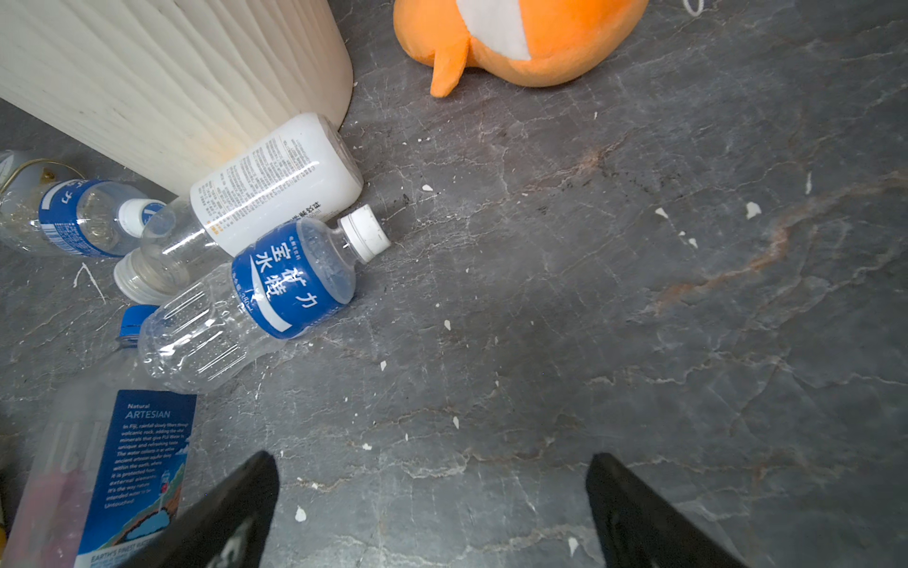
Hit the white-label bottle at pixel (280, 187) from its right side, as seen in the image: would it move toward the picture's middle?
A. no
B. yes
A.

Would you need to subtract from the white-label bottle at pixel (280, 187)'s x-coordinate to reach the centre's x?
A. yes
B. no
B.

